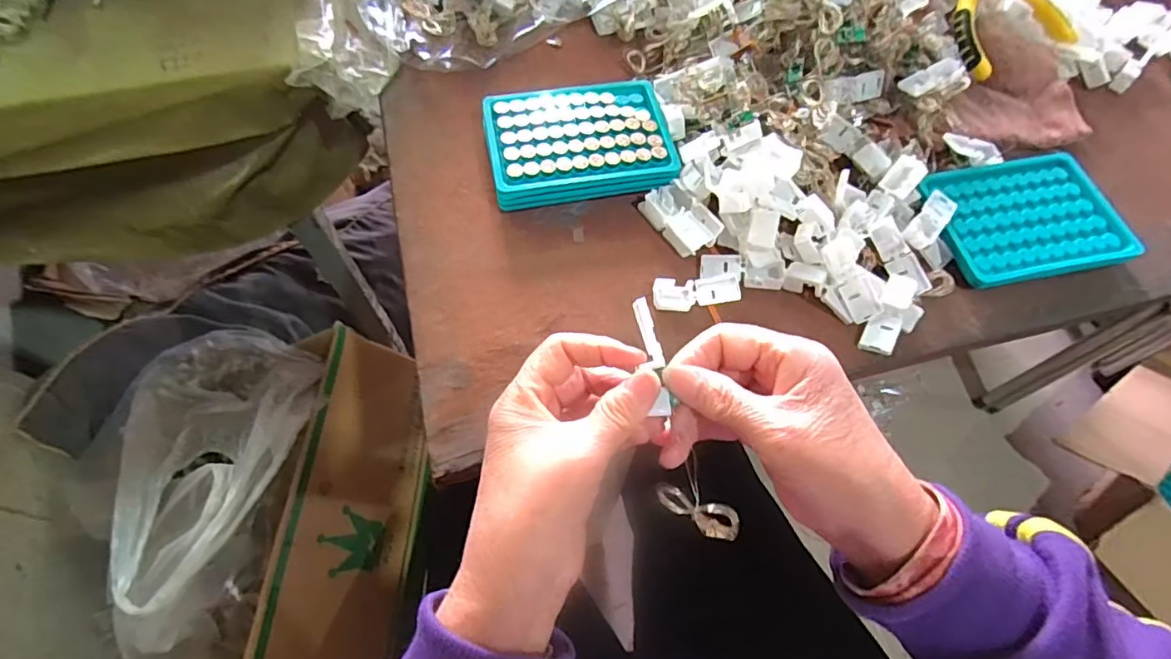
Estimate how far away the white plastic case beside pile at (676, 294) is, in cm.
37.4
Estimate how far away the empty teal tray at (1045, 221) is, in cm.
41.1
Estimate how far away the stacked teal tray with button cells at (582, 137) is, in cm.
42.2
